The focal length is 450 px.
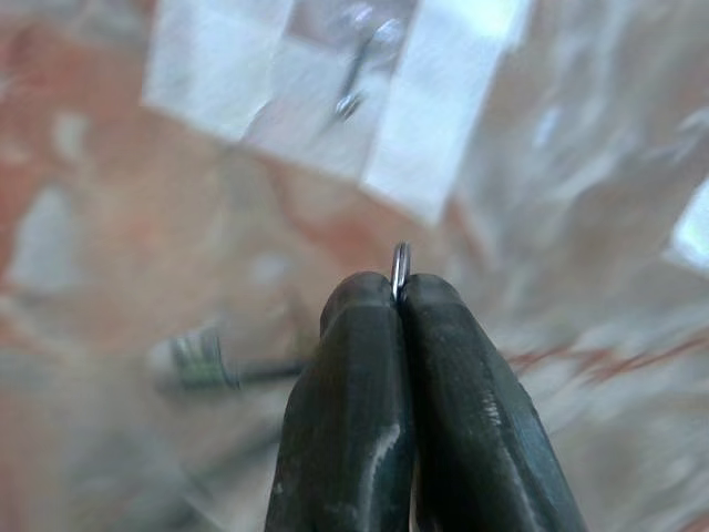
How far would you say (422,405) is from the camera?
62mm

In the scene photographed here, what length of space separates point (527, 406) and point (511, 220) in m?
0.119

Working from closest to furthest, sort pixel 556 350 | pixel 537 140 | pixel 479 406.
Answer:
1. pixel 479 406
2. pixel 537 140
3. pixel 556 350

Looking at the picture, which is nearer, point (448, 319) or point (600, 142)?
point (448, 319)

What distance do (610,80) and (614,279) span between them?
8.5cm

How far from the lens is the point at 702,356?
237 mm

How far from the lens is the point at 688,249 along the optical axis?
19.8 centimetres

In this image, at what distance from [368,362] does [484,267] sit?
4.92 inches

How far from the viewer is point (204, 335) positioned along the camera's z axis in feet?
0.487

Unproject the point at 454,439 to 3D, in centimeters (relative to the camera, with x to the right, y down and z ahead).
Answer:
(1.3, 2.2, 5.6)

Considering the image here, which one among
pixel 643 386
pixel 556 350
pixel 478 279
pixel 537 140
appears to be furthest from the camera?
pixel 643 386

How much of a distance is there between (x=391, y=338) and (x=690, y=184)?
0.590 ft

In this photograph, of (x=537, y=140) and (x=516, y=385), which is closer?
(x=516, y=385)

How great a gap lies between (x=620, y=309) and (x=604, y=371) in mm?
36

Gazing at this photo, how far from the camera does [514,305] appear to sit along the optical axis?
7.34 inches

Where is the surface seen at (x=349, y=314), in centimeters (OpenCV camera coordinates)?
(-0.1, 0.8, 7.0)

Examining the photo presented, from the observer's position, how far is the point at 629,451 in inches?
10.23

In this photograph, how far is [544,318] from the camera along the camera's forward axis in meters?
0.194

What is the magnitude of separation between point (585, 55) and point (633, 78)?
0.022 meters

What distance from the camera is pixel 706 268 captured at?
207 millimetres

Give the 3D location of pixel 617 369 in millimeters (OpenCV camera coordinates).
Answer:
(131, 52, 222)

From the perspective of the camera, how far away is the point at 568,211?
172 millimetres

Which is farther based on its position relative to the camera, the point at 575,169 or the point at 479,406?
the point at 575,169
